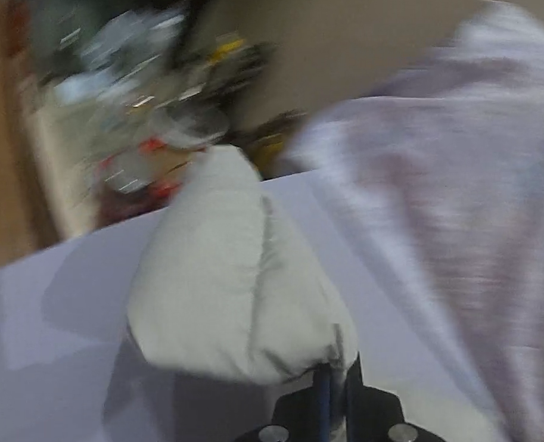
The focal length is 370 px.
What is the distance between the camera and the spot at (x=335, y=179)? about 0.364 m
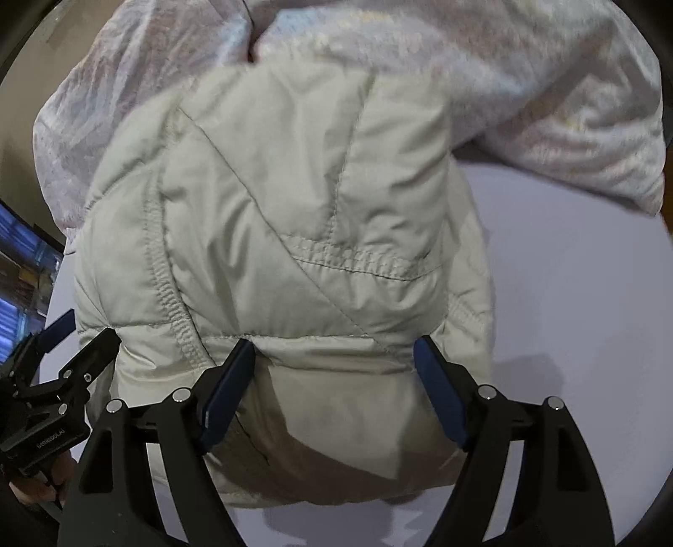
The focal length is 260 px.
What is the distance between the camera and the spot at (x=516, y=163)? about 0.206 m
